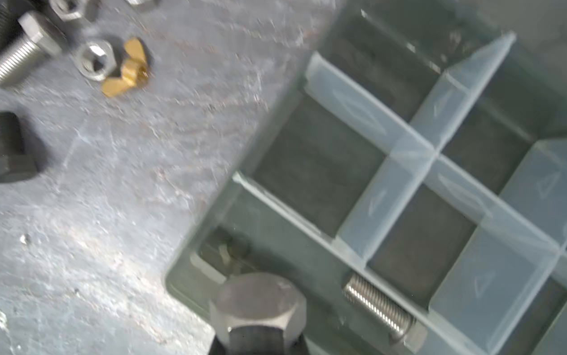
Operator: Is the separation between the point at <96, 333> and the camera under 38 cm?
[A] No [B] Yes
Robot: B
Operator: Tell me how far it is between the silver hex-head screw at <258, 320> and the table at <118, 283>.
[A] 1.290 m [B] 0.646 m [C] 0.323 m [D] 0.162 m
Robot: D
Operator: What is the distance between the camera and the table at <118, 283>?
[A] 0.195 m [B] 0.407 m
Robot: A
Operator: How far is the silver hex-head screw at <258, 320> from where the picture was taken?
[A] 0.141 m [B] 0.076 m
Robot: B
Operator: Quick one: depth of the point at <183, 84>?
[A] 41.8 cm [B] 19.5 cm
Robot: B
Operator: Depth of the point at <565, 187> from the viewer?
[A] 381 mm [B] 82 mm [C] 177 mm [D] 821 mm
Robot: C
